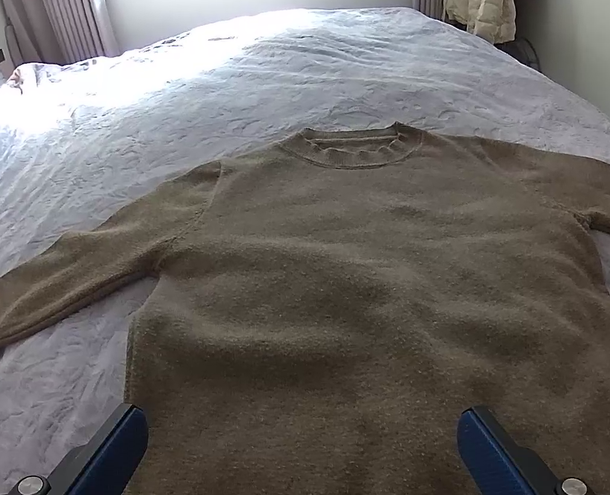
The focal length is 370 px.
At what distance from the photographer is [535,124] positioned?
1.528 feet

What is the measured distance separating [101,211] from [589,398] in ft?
1.772

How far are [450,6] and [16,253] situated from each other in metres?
2.079

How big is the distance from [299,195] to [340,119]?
18.5cm

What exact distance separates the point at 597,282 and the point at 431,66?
0.584 meters

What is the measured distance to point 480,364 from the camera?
0.210 meters

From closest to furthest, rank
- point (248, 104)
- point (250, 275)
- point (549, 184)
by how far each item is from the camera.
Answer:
point (250, 275)
point (549, 184)
point (248, 104)

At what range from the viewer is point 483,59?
709 millimetres

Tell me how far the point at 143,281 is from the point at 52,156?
1.744ft

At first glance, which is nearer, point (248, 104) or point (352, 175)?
point (352, 175)

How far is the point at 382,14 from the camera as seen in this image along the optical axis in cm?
121.3

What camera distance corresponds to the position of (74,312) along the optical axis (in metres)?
0.307

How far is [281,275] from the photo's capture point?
289 mm

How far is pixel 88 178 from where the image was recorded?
506 mm

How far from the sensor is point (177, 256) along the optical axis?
32.5cm

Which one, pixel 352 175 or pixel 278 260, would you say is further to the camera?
pixel 352 175

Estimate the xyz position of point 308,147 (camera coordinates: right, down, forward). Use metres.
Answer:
(0.004, -0.124, 0.448)

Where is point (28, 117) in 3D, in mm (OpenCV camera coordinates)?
(-844, -441, 869)

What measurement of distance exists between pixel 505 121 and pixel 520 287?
13.44 inches

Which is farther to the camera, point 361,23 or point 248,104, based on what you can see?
point 361,23

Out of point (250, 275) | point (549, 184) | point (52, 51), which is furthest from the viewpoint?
point (52, 51)

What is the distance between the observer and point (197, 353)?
23.6cm

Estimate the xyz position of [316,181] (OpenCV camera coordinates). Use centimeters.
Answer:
(1.2, -7.1, 40.0)
